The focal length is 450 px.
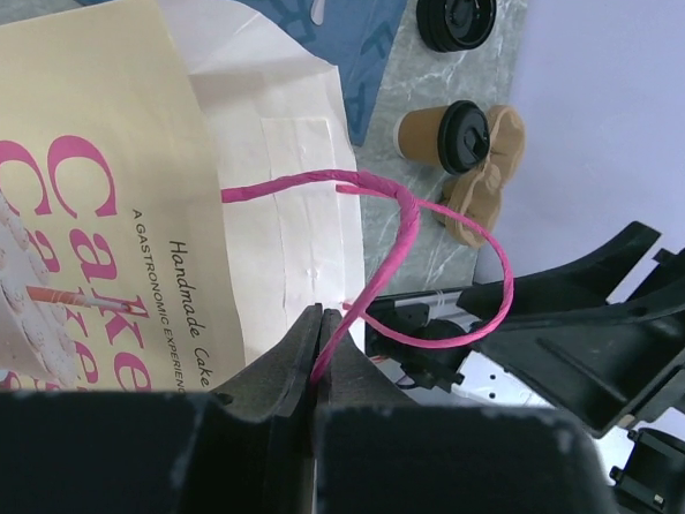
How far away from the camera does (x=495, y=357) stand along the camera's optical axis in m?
0.233

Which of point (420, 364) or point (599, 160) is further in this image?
point (599, 160)

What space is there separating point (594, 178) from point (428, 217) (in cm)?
27.8

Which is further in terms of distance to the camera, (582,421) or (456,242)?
(456,242)

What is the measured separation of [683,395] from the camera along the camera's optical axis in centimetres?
22.9

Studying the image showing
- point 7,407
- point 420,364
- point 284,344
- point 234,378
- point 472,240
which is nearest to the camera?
point 7,407

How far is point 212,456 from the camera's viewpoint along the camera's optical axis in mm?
38

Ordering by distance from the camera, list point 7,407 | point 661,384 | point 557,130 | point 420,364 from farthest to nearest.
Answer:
point 557,130 → point 420,364 → point 661,384 → point 7,407

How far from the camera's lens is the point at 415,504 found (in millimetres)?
29

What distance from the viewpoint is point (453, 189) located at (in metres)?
0.673

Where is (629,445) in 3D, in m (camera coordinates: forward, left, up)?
(0.474, -0.305, -0.201)

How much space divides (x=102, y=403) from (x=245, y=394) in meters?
0.046

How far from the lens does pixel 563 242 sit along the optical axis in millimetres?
755

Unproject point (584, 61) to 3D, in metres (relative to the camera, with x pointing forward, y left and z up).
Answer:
(0.726, -0.390, 0.315)

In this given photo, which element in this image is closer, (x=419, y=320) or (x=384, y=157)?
(x=384, y=157)

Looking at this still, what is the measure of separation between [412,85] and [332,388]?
0.590 meters

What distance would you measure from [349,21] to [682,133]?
49.5cm

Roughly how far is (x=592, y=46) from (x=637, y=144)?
0.584ft

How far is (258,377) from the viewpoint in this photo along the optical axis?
87mm

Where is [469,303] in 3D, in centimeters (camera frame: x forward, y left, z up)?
(28.5, -8.0, -2.9)

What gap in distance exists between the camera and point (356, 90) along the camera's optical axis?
53.8cm

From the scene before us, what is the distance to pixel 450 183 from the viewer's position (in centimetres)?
69.3

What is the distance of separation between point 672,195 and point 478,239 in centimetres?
27.7
